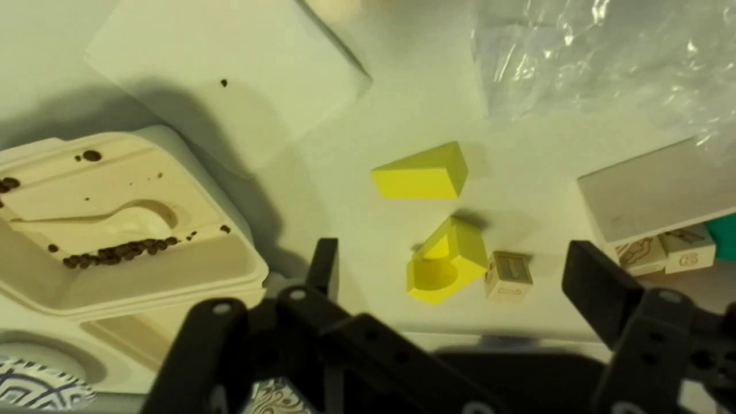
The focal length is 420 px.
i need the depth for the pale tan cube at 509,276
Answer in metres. Close to 0.345 metres.
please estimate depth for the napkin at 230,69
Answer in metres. Depth: 0.250 metres.
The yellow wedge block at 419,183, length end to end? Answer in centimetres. 6.5 centimetres, roughly.
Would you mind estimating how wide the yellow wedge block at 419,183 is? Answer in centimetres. 3.3 centimetres or so.
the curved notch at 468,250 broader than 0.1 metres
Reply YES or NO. NO
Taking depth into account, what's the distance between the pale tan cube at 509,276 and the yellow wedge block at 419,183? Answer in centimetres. About 12.2 centimetres apart.
